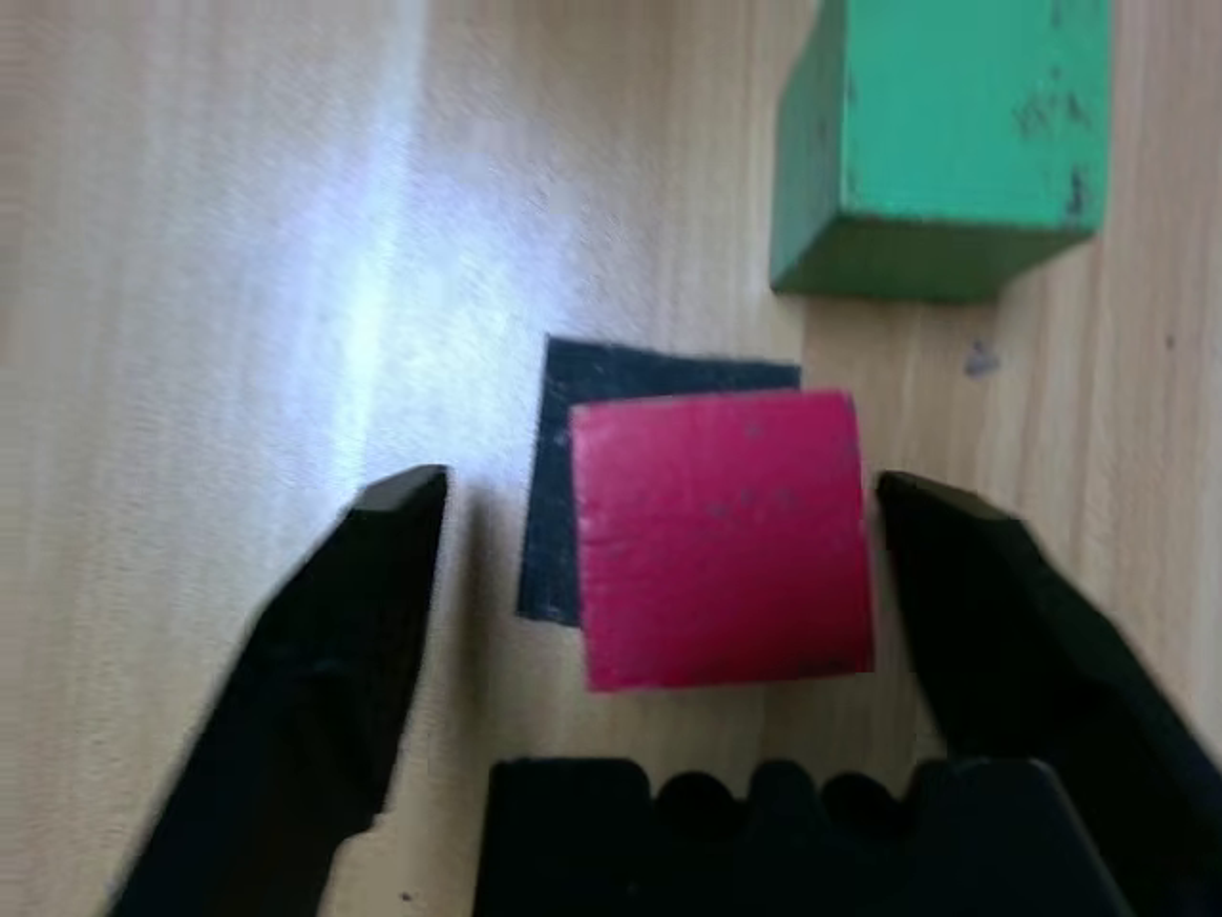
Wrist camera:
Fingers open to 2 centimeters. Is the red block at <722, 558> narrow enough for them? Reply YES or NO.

NO.

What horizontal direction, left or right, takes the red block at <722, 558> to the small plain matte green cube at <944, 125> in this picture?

Right.

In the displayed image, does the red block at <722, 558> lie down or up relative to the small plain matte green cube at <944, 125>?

Down.

